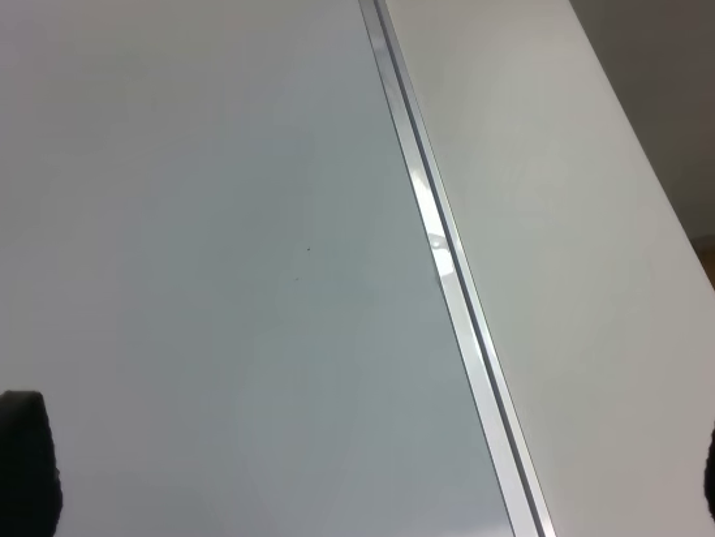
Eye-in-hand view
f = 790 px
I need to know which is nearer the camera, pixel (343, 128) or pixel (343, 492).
pixel (343, 492)
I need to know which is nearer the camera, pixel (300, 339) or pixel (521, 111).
pixel (300, 339)
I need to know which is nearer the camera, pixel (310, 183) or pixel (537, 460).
pixel (537, 460)
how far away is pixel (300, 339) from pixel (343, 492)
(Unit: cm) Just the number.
8.1
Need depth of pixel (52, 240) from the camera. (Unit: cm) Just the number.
43.1
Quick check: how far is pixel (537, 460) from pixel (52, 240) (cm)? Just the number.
27.4
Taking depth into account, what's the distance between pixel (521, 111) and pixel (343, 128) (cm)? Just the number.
11.5
